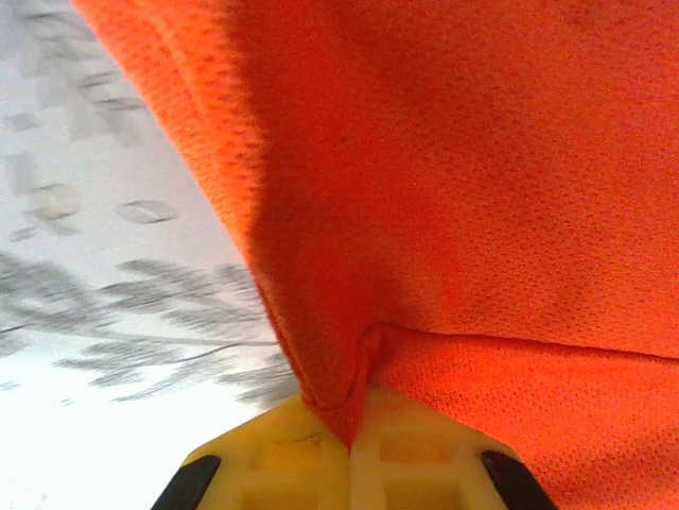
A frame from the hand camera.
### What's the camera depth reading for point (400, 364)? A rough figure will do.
9 cm.

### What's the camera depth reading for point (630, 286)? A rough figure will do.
9 cm.

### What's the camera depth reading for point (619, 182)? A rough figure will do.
8 cm.

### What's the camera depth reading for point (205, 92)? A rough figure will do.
7 cm.

